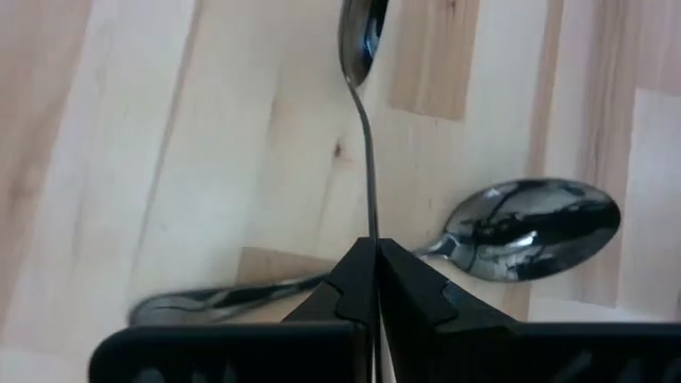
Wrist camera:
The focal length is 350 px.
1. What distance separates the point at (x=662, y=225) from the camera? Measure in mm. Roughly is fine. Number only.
164
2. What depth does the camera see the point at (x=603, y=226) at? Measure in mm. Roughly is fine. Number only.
135
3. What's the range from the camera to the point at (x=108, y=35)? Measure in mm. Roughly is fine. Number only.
153
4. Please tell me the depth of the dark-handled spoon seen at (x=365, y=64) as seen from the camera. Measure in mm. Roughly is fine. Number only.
154
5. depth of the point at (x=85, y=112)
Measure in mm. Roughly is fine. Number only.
149
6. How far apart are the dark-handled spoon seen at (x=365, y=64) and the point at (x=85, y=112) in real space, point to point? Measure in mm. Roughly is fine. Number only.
125
